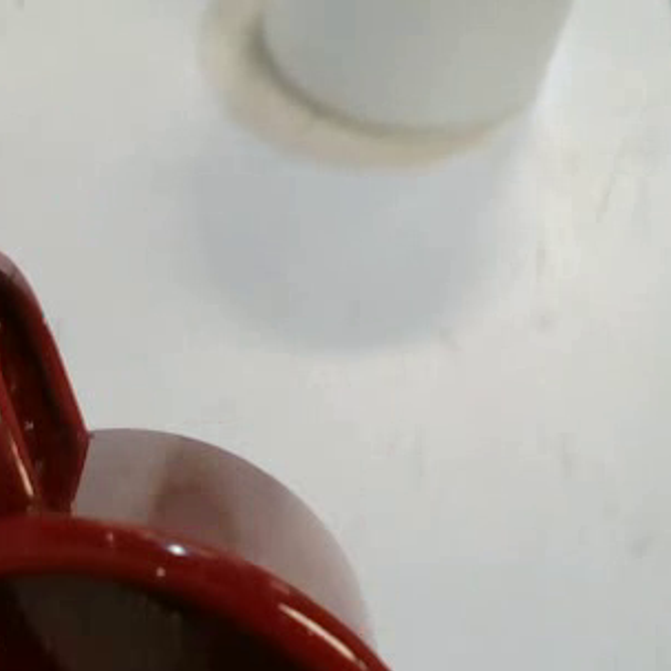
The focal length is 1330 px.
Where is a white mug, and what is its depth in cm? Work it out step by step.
Location: (413, 54)
Edge pixels: (277, 65), (546, 65)
Span in the image = 546 − 277 = 269 px
True span ≈ 8.6 cm
Depth = focal length × true span / span in the image = 1330 × 8.6 / 269 = 42.5 cm
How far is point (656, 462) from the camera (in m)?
0.38
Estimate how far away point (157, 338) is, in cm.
40.0
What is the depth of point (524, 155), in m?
0.44
